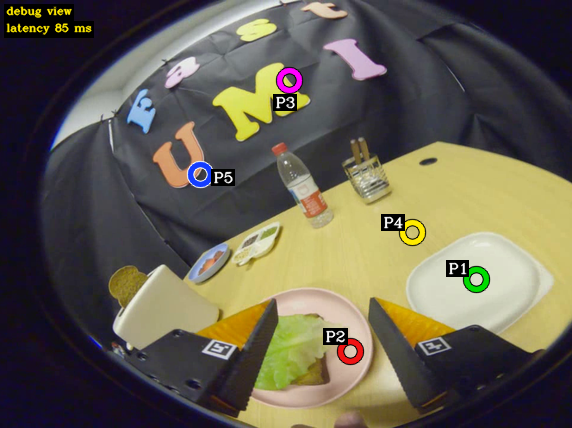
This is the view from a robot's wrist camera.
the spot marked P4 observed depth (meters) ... 0.24
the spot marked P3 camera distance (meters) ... 0.63
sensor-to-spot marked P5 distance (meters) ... 0.85
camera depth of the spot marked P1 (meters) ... 0.10
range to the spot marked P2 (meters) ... 0.13
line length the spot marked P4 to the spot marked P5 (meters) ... 0.90
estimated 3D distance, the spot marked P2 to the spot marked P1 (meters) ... 0.15
